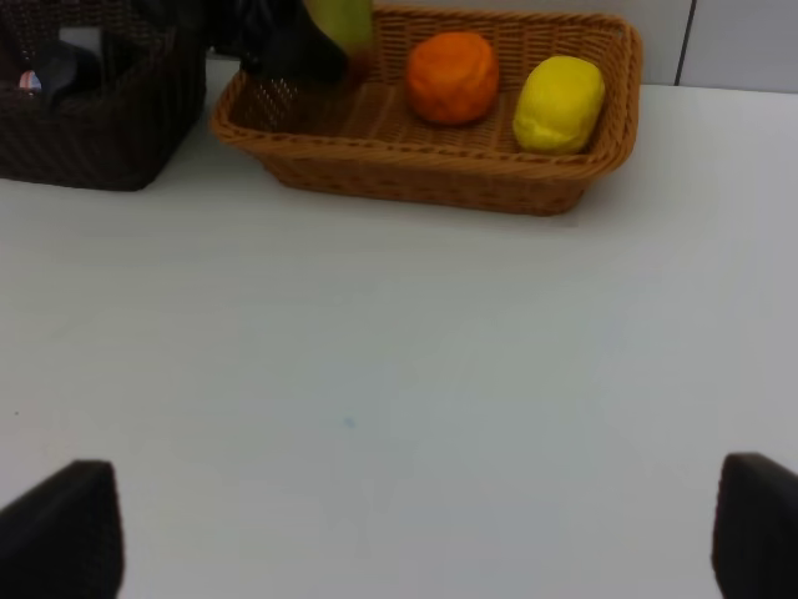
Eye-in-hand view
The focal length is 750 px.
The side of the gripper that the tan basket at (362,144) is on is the left.
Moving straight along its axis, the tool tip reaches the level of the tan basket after 41.3 centimeters.
